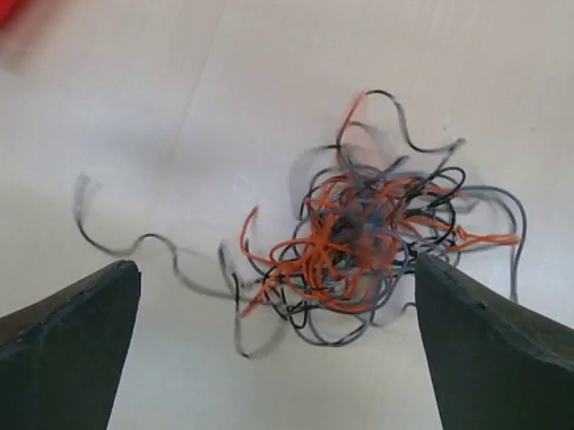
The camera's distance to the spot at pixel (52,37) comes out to 302 millimeters.
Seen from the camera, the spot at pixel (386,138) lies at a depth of 279 millimeters.
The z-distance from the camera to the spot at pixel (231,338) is 273 millimeters.
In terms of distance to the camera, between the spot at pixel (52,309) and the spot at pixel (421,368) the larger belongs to the spot at pixel (421,368).
